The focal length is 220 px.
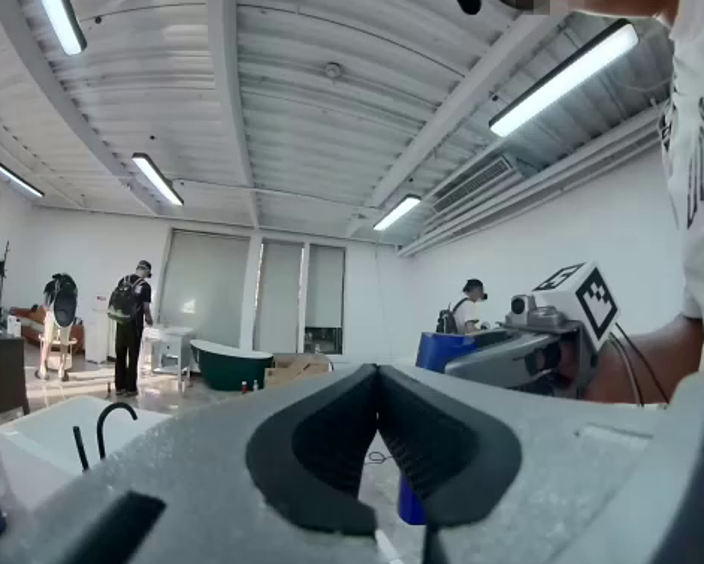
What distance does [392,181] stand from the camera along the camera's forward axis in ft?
8.179

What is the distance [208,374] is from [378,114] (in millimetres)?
3921

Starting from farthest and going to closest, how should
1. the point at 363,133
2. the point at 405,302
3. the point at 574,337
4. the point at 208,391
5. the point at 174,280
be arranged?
the point at 405,302
the point at 174,280
the point at 208,391
the point at 363,133
the point at 574,337

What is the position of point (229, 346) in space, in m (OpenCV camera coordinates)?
(-2.213, 1.186, 3.856)

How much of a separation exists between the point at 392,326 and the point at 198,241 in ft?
13.957

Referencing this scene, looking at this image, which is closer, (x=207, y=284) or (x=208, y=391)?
(x=208, y=391)

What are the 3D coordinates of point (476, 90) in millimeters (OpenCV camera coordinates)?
(861, -1352, 1119)

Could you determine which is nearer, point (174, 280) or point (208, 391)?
point (208, 391)

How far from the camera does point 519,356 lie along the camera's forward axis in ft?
0.492

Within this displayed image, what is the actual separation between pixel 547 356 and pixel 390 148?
2.462 metres

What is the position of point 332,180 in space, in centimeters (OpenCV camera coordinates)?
(-27.3, -132.8, 277.7)

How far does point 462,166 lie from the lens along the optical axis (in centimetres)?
205.9

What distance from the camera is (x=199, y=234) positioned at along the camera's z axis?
12.948 ft

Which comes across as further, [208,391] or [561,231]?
[208,391]

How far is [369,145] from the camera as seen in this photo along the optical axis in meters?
2.084

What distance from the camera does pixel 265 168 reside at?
2.532 m

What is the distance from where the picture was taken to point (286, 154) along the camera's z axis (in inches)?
90.10

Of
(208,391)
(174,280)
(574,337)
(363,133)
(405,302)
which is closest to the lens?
(574,337)

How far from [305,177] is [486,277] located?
2993 millimetres

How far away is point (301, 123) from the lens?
5.925ft

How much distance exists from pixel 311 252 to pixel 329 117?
3.081 meters

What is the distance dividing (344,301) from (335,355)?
1.086 m

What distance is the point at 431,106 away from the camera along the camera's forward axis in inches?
59.19
